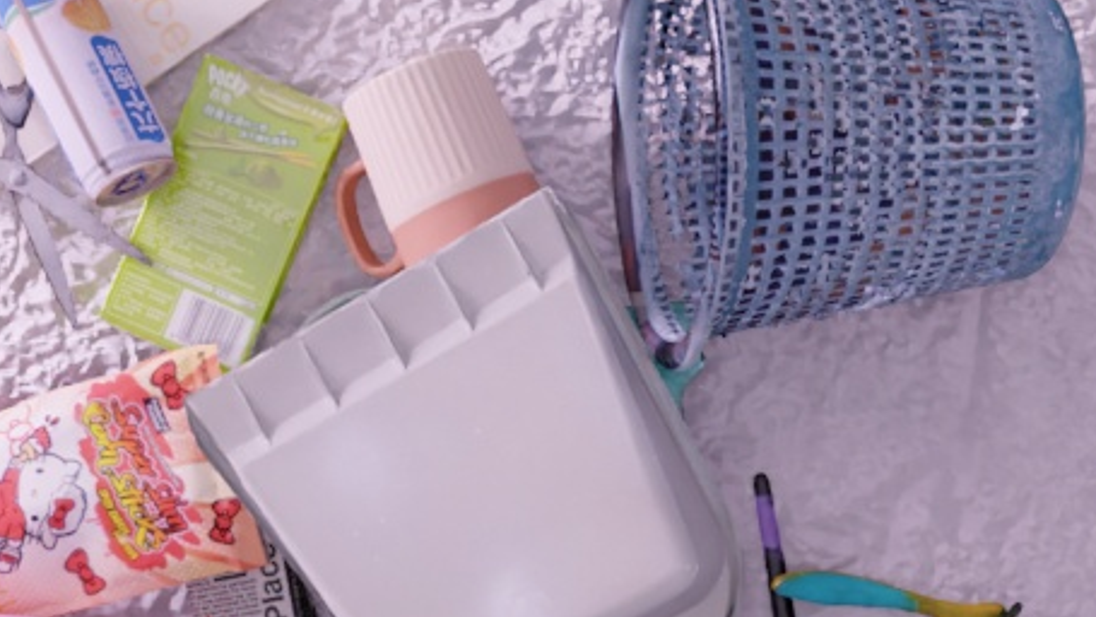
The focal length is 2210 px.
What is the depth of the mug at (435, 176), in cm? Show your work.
Edges: (336, 216), (516, 131)
Physical span: about 10.5 cm
Span in pixels = sqrt((516 - 336)^2 + (216 - 131)^2) = 199 px
Depth = focal length * physical span / span in pixels = 2210 * 10.5 / 199 = 116.6 cm
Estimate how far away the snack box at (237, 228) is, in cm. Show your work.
Edges: (275, 80), (164, 348)
Physical span: about 15.7 cm
Span in pixels = sqrt((275 - 164)^2 + (348 - 80)^2) = 290 px
Depth = focal length * physical span / span in pixels = 2210 * 15.7 / 290 = 119.6 cm
